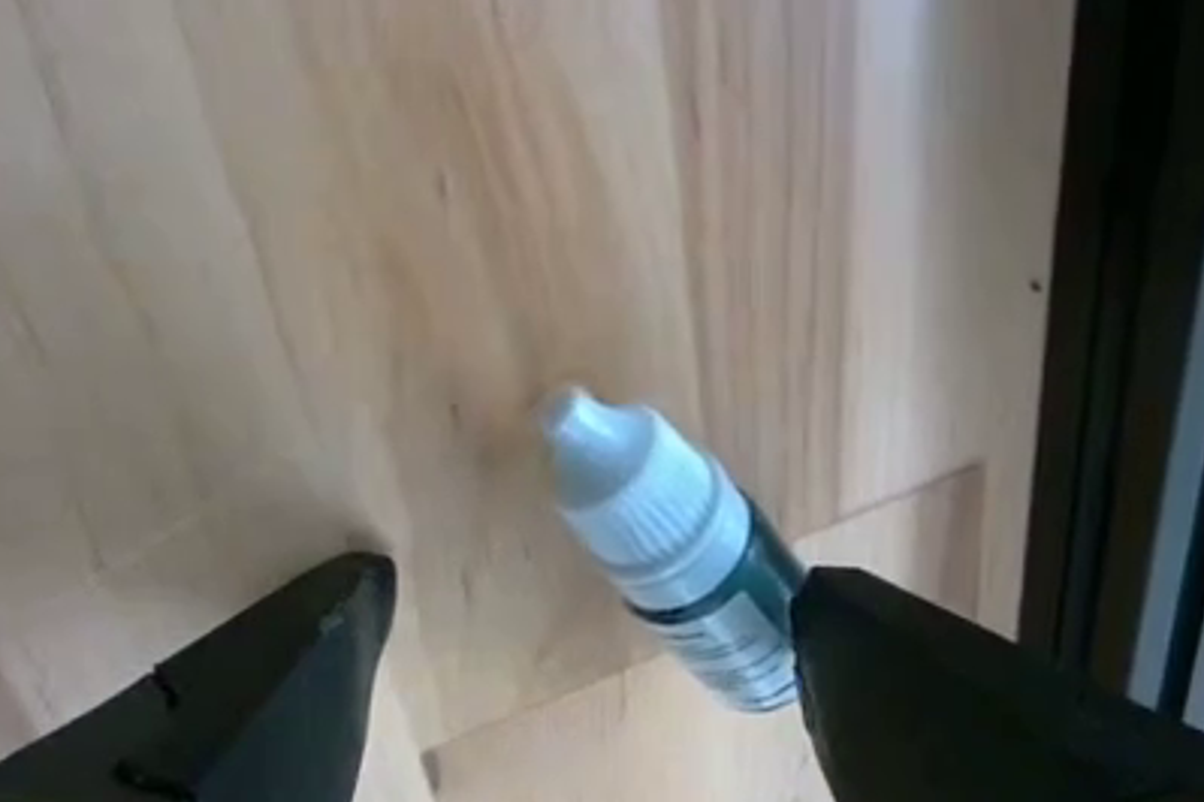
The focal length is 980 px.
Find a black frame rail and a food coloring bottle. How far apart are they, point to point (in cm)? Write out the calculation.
Black frame rail: at (1169, 266), depth ≈ 10.9 cm
Food coloring bottle: at (686, 559), depth ≈ 9.4 cm
Gap in the image plane ≈ 6.5 cm
Depth gap = 10.9 - 9.4 = 1.5 cm
Straight-line distance = √(gap in the image plane² + depth gap²) = √(6.5² + 1.5²) = 6.7 cm
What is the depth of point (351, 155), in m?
0.084
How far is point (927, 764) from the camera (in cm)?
7.9
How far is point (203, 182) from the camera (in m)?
0.081
